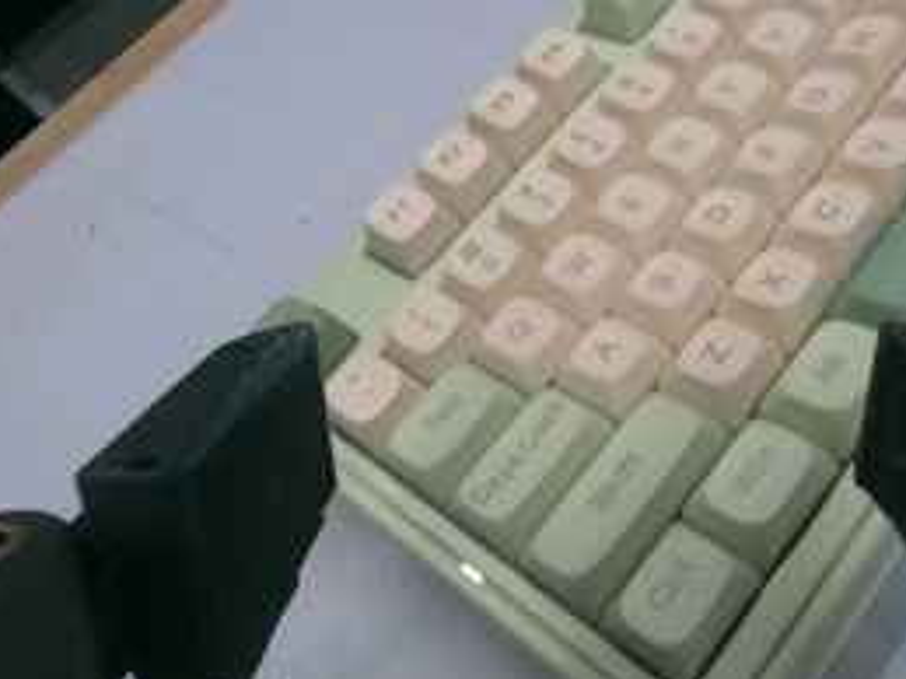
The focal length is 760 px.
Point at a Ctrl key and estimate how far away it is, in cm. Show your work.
Pixel: (676, 607)
Endpoints: (641, 660), (718, 547)
Apparent span = √((718 - 641)² + (660 - 547)²) = 137 px
Actual span ≈ 2.1 cm
Distance = focal length × actual span / apparent span = 760 × 2.1 / 137 = 11.6 cm
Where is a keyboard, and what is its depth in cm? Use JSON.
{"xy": [743, 180], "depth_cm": 15.8}
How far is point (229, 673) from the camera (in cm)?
7.7
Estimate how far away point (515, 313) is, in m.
0.156
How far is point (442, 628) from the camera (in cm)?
16.1
